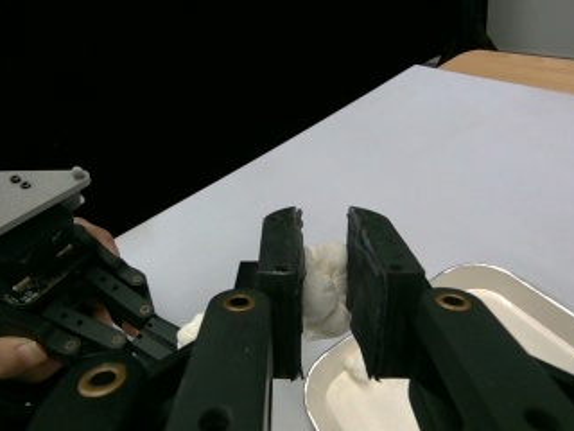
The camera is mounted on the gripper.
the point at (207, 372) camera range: 5 centimeters
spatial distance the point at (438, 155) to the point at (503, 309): 19 centimeters
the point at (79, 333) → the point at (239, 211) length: 26 centimeters
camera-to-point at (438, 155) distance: 39 centimeters
